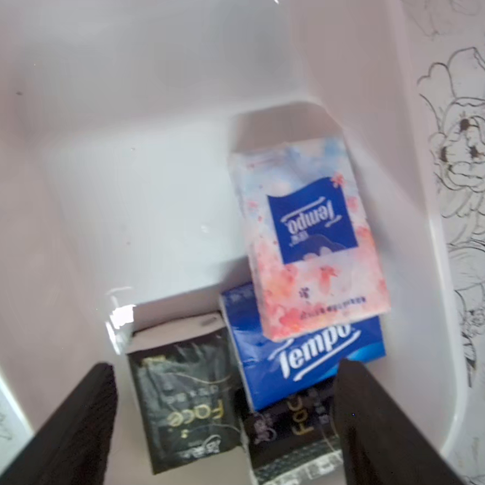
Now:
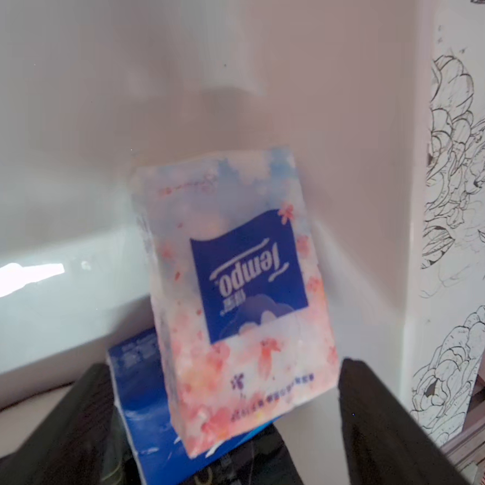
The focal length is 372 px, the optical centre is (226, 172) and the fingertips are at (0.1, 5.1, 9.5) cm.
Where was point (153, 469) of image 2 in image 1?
[253, 380]
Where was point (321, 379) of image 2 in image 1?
[372, 303]
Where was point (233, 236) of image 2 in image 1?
[297, 195]
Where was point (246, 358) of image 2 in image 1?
[310, 277]
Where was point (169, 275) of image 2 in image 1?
[254, 218]
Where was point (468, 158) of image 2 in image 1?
out of view
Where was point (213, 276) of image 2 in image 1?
[283, 220]
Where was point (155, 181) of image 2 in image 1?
[243, 160]
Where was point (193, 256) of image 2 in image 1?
[269, 206]
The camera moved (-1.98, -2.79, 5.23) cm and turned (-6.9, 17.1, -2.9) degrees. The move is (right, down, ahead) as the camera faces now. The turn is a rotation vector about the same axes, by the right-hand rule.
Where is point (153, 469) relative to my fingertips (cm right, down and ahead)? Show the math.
Match in image 1: (253, 380)
Lens distortion: small
With the camera's turn undone = (253, 380) rotated by (6.9, -17.1, 2.9) degrees = (133, 327)
Disparity in y = 327 - 469 = -142 px
Pixels from centre = 327 - 172 = 155 px
Depth = (focal length * move down - pixels from centre * move ahead) / disparity = (372 * (-2.79) - 155 * 5.23) / (-142) = (-1037.88 - 810.65) / (-142) = -1848.53 / (-142) = 13.0 cm
Right of the camera ≈ -2.6 cm
Down from the camera ≈ 9.7 cm
Offset = (right, down, depth) - fingertips = (-2.6, 9.7, 13.0) - (0.1, 5.1, 9.5) = (-2.7, 4.6, 3.5) cm
Between the fingers? no
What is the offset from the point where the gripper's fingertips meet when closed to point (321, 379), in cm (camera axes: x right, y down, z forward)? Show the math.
Match in image 1: (372, 303)
Lens distortion: small
With the camera's turn undone = (372, 303) rotated by (6.9, -17.1, 2.9) degrees = (246, 251)
Disparity in y = 251 - 379 = -128 px
Pixels from centre = 251 - 172 = 79 px
Depth = (focal length * move down - pixels from centre * move ahead) / disparity = (372 * (-2.79) - 79 * 5.23) / (-128) = (-1037.88 - 413.17) / (-128) = -1451.05 / (-128) = 11.3 cm
Right of the camera ≈ 2.9 cm
Down from the camera ≈ 5.9 cm
Offset = (right, down, depth) - fingertips = (2.9, 5.9, 11.3) - (0.1, 5.1, 9.5) = (2.8, 0.8, 1.8) cm
Between the fingers? maybe
